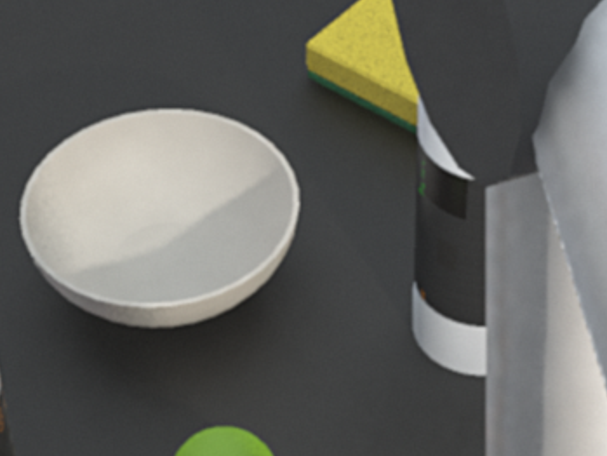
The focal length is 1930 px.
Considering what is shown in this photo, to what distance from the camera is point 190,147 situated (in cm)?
116.2

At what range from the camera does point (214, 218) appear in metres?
1.155

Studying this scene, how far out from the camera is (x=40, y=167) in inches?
44.18

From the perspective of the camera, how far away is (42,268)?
1.068 meters

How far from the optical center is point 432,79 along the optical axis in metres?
0.527
